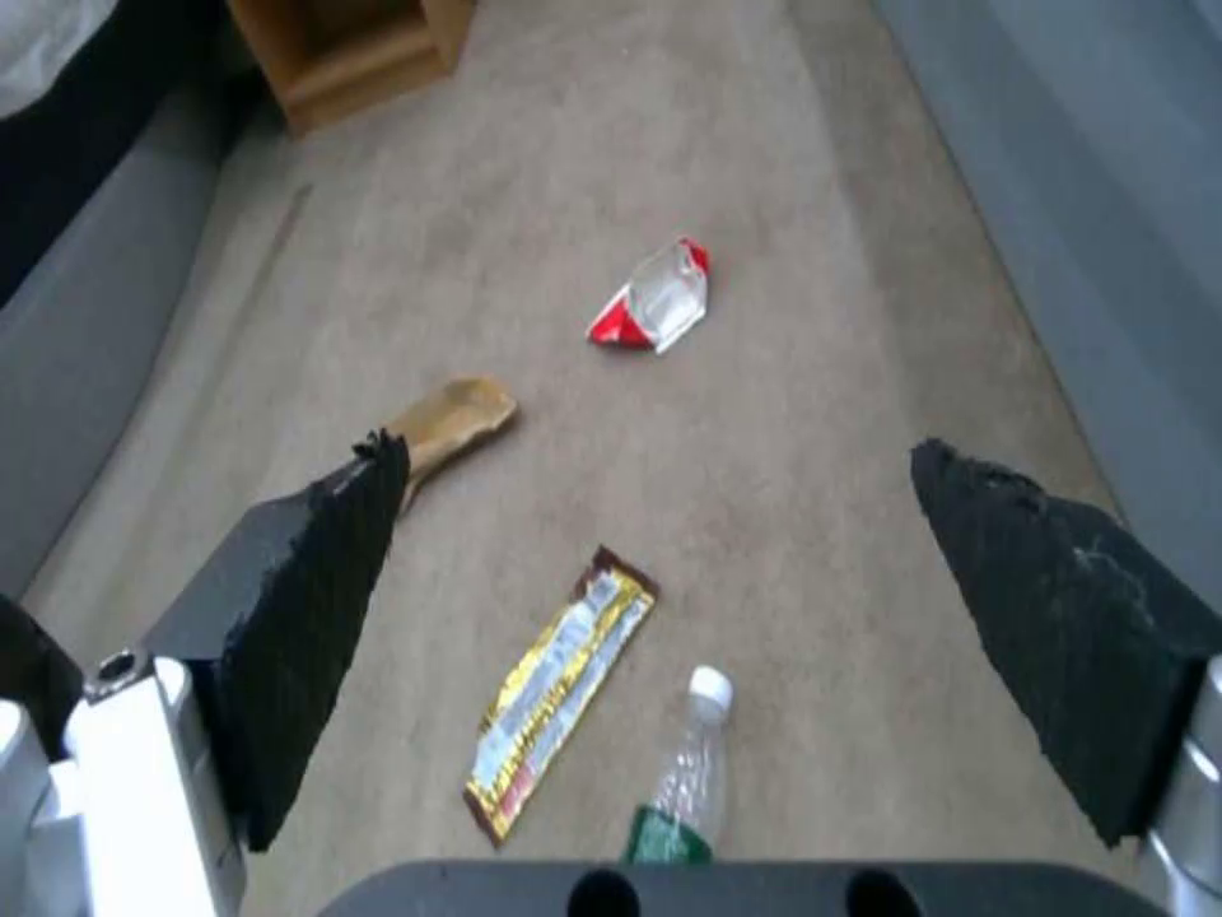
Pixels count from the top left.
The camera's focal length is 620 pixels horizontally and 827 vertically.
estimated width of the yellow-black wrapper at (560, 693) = 76 millimetres.
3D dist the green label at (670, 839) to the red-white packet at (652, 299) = 455 millimetres.
